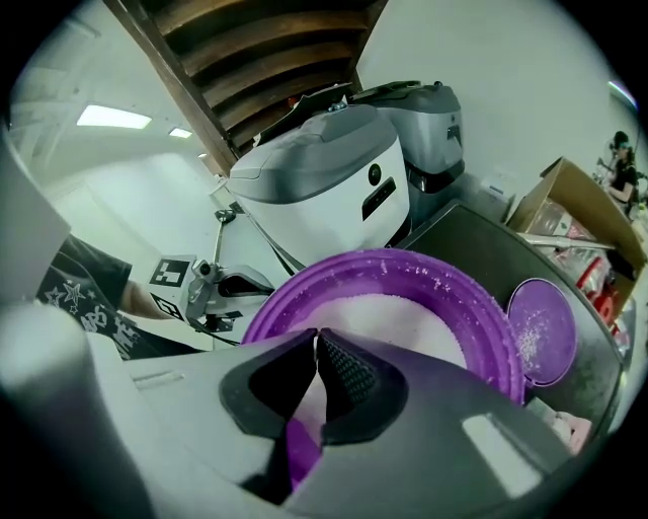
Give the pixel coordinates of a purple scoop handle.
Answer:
(295, 451)

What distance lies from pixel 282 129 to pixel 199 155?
5.099 m

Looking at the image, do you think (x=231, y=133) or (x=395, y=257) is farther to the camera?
(x=231, y=133)

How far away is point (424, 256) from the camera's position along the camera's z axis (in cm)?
8.4

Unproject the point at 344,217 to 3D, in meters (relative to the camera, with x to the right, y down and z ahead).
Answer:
(0.052, -0.088, 0.346)

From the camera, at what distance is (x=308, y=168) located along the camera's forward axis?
26.6 centimetres

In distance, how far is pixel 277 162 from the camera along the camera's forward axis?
0.866 feet

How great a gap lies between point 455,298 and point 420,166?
811mm

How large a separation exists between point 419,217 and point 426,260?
890 millimetres

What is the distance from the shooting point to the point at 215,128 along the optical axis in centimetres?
76.4

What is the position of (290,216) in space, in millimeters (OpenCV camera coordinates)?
(-70, -85, 326)

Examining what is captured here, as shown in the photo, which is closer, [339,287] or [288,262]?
[339,287]

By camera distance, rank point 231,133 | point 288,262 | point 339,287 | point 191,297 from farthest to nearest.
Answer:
point 231,133, point 288,262, point 191,297, point 339,287

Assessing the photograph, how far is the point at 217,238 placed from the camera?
303.0cm

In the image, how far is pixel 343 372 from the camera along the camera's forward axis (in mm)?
77

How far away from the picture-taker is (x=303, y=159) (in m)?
0.257

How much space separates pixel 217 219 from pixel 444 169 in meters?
4.282

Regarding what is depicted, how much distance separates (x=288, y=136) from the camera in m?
0.288
